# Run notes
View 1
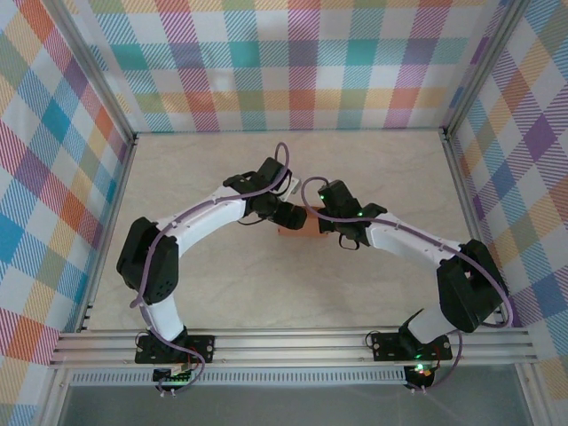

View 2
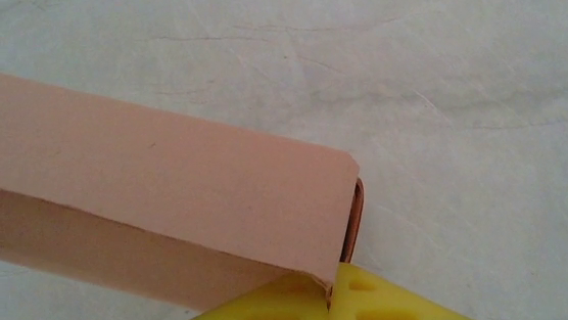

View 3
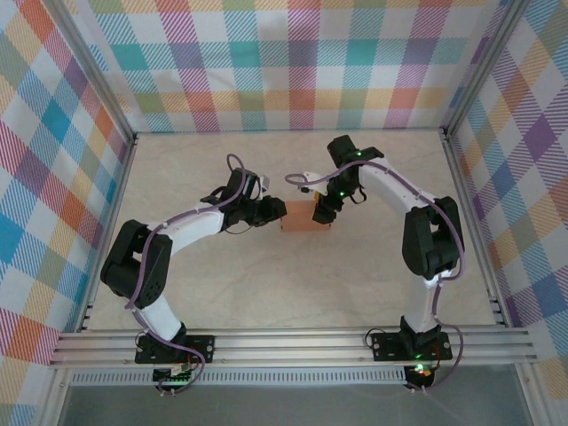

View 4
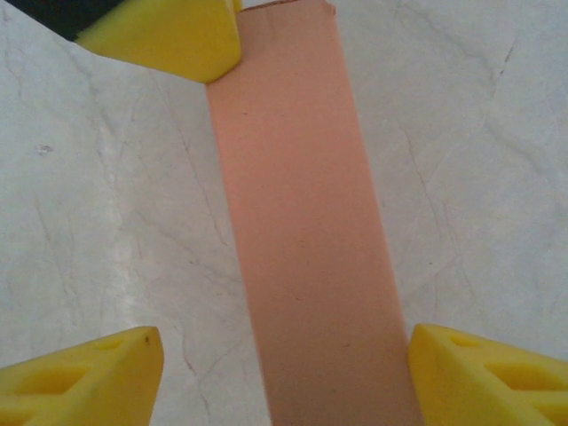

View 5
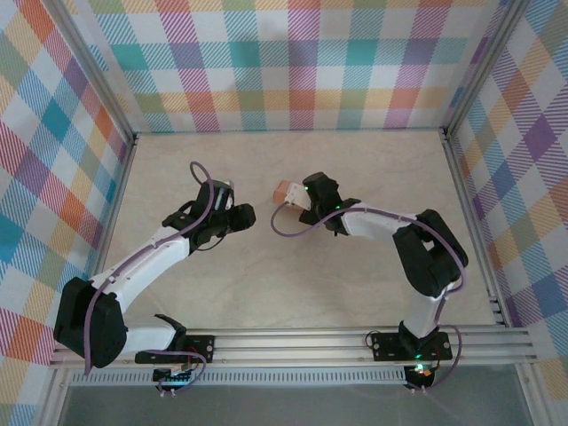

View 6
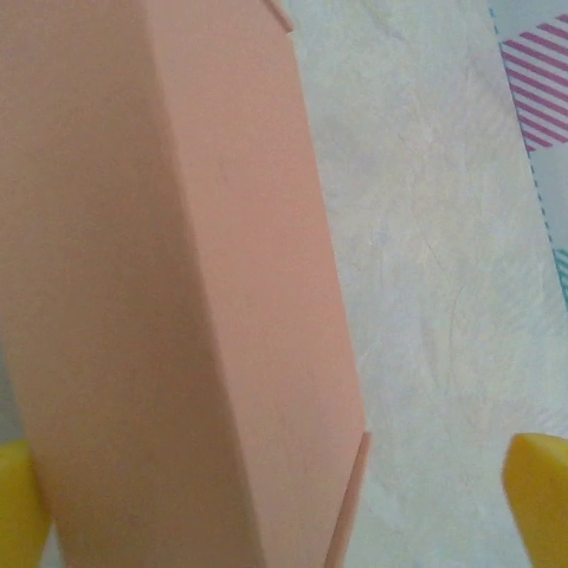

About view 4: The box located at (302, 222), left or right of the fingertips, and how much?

right by 0.005 m

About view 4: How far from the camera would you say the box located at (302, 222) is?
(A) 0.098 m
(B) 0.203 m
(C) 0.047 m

A

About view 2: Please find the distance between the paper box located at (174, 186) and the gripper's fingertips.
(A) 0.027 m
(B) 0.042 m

B

